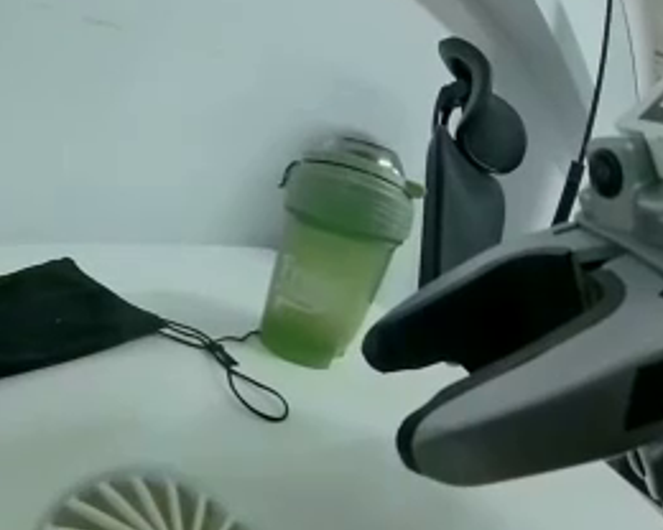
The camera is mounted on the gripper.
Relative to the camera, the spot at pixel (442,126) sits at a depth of 596 millimeters.
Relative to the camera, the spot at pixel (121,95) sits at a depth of 468 millimeters.
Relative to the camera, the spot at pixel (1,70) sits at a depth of 340 millimeters.
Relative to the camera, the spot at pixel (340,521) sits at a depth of 152 millimeters.
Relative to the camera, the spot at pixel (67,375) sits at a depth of 168 millimeters.
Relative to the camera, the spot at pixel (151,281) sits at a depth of 354 millimeters.
